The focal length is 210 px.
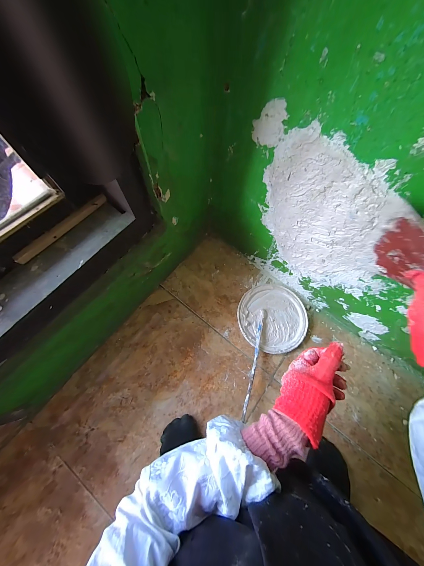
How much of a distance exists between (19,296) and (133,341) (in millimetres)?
256

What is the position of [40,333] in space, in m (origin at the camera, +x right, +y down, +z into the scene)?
(-0.286, 0.084, 0.347)

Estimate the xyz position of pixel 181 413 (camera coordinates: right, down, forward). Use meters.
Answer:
(-0.068, 0.292, 0.468)

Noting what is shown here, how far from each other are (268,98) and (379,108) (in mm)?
139

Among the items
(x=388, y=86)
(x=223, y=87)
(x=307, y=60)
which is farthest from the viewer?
(x=223, y=87)

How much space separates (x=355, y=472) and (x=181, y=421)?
1.239 ft

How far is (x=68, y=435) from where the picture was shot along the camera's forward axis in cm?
44.1

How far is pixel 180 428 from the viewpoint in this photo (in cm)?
43.8

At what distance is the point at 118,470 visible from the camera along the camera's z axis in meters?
0.426

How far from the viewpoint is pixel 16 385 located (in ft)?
1.190

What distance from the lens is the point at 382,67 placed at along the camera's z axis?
208 millimetres

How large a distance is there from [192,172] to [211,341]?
1.247ft

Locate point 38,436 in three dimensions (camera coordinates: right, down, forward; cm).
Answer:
(-36.8, 32.6, 44.2)

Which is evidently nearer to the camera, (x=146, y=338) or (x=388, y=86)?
(x=388, y=86)

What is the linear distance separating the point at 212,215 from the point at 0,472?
2.385 feet

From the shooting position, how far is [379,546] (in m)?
0.174

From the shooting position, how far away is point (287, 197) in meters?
0.386

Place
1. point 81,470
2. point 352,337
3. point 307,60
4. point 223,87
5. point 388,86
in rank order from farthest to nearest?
point 352,337
point 81,470
point 223,87
point 307,60
point 388,86

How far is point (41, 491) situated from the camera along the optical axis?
1.351ft

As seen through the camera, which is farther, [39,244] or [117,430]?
[117,430]

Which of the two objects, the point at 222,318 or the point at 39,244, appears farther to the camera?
the point at 222,318

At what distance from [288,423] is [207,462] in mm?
107

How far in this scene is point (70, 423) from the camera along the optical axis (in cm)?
44.9
